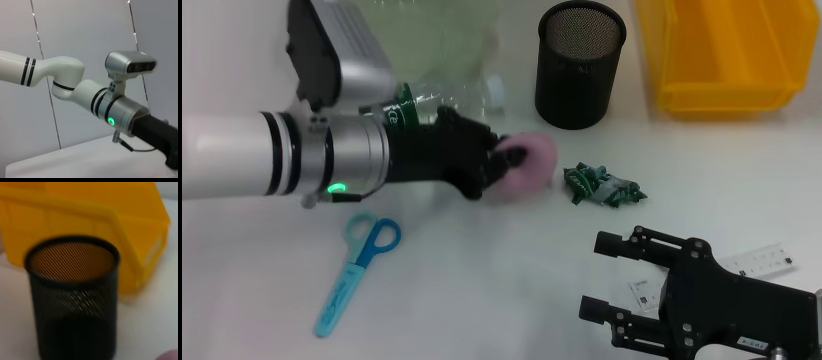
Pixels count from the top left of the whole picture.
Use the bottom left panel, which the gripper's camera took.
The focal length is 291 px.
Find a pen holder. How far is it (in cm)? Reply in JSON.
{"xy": [74, 299], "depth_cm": 22.4}
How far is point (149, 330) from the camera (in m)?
0.320
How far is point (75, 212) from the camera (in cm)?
32.7
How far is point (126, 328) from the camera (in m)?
0.322
